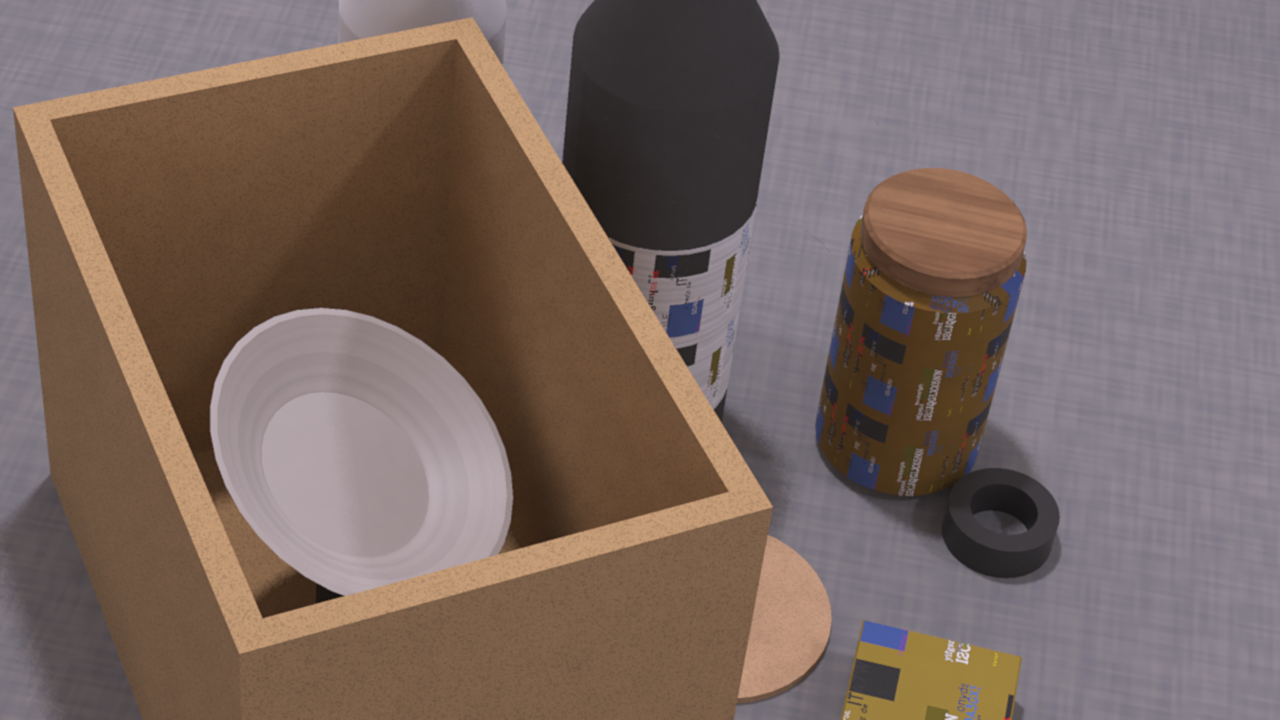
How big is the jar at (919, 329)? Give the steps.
Actual size: about 15.9 cm
Edges: (879, 491), (959, 171)
Size in pixels = sqrt((959 - 879)^2 + (491 - 171)^2) = 330 px
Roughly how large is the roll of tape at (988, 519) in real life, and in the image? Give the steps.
Actual size: about 5.1 cm
Edges: (946, 509), (1054, 536)
Size in pixels = sqrt((1054 - 946)^2 + (536 - 509)^2) = 111 px
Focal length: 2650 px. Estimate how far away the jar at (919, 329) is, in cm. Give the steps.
Depth = focal length * actual size / size in pixels = 2650 * 15.9 / 330 = 127.7 cm
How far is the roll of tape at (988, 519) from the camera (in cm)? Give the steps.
Depth = focal length * actual size / size in pixels = 2650 * 5.1 / 111 = 121.8 cm
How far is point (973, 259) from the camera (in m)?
1.17
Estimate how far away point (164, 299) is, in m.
1.17
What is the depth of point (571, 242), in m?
1.05
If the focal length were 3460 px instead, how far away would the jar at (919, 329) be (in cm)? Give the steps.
Depth = focal length * actual size / size in pixels = 3460 * 15.9 / 330 = 166.7 cm
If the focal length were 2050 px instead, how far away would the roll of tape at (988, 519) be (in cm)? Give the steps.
Depth = focal length * actual size / size in pixels = 2050 * 5.1 / 111 = 94.2 cm
